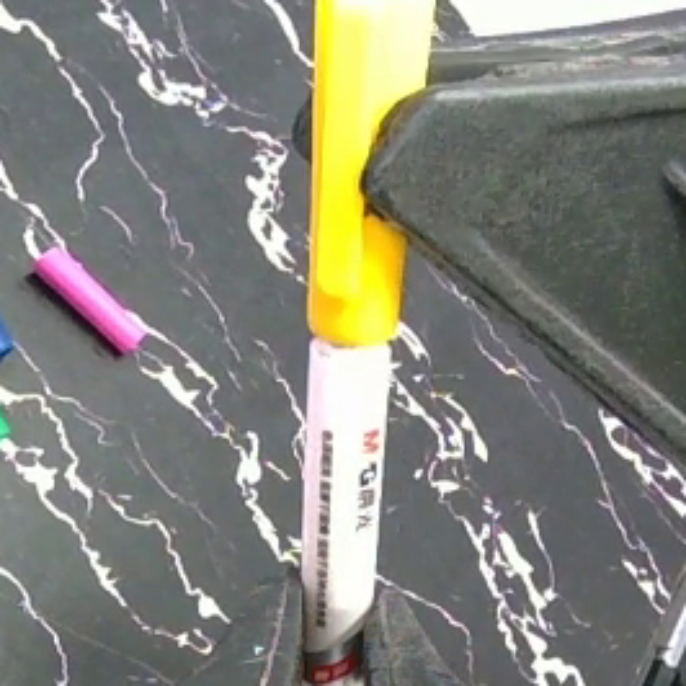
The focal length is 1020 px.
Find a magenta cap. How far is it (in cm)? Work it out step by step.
Location: (73, 284)
Opposite edges: (42, 253), (137, 344)
Size in pixels = sqrt((137 - 42)^2 + (344 - 253)^2) = 132 px
Real size ≈ 4.2 cm
Depth = focal length * real size / size in pixels = 1020 * 4.2 / 132 = 32.5 cm
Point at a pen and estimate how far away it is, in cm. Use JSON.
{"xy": [372, 27], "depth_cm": 9.8}
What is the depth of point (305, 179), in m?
0.439
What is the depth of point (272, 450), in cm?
37.8
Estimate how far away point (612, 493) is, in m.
0.513
